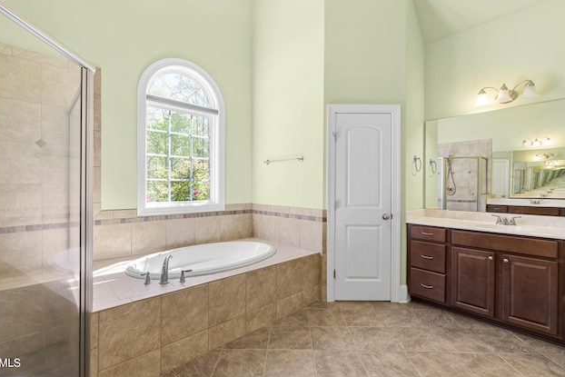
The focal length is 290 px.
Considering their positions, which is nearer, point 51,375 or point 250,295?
point 51,375

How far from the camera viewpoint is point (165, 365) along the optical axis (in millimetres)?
1848

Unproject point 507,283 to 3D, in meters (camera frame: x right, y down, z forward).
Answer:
(1.81, 0.77, 2.35)

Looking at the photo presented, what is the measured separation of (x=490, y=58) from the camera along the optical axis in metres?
2.93

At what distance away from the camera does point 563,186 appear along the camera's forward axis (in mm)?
2508

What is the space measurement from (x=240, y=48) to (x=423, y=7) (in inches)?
83.6

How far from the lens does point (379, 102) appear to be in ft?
9.69

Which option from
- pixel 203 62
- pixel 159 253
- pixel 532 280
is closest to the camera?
pixel 532 280

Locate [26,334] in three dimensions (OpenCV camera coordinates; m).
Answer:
(-1.07, 0.61, 1.21)

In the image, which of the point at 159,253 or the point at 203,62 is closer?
the point at 159,253

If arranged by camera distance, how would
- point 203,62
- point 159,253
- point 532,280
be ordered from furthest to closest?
point 203,62, point 159,253, point 532,280

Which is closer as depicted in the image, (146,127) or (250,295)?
(250,295)

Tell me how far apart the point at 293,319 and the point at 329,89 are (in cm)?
224

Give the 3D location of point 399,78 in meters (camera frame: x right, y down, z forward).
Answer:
(1.19, -1.12, 2.95)

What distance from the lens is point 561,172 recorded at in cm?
251

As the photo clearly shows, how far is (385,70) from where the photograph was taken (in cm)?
295

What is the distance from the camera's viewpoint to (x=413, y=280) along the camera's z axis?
292 centimetres

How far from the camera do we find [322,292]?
2981 millimetres

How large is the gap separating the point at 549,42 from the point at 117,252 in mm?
4387

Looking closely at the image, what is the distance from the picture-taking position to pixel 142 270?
242 cm

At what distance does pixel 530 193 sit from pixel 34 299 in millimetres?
3662

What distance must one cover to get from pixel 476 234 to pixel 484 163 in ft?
2.81

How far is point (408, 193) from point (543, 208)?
3.68ft
